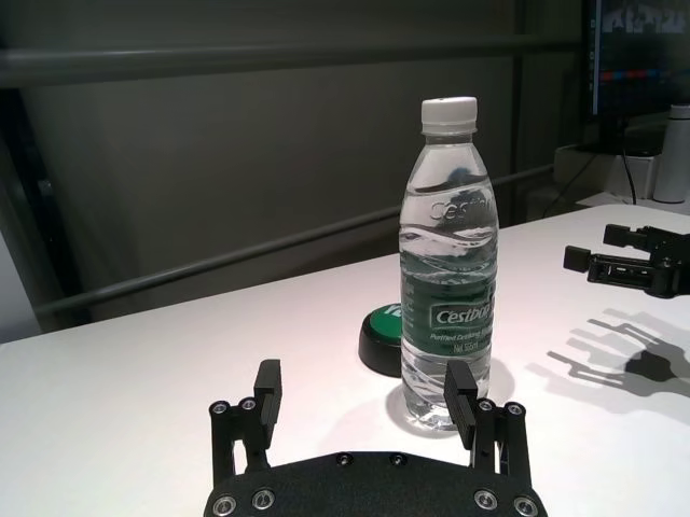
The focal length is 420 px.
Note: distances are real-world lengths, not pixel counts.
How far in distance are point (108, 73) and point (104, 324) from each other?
0.335 m

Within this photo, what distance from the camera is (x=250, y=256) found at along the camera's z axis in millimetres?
808

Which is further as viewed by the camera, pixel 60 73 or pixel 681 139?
pixel 681 139

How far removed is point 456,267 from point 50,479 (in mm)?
299

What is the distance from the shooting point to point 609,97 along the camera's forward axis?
0.905m

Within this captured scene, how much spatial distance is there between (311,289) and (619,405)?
1.094 ft

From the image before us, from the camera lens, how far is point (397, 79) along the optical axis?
105.9 cm

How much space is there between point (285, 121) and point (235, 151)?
0.132m

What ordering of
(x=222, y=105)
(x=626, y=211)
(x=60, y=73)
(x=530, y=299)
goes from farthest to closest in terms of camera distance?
(x=222, y=105) > (x=626, y=211) > (x=60, y=73) > (x=530, y=299)

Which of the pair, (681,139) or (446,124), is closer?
(446,124)

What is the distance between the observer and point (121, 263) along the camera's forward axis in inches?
34.03

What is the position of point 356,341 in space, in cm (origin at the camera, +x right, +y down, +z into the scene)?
(1.4, 8.1, 40.8)

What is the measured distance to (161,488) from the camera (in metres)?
0.260

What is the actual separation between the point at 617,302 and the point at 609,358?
0.351ft

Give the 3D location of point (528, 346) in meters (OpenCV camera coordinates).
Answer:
(0.166, 0.079, 0.373)

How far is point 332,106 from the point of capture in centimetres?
98.9

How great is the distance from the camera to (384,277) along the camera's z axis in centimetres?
53.5

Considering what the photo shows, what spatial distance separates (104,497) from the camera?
0.258 meters

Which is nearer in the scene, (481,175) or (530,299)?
(481,175)

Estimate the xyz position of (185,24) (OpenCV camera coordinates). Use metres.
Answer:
(-0.293, -0.440, 0.787)

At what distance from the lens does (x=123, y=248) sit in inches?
33.76

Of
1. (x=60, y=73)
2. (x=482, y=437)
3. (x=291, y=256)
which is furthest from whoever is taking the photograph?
(x=291, y=256)

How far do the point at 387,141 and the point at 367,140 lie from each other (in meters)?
0.063
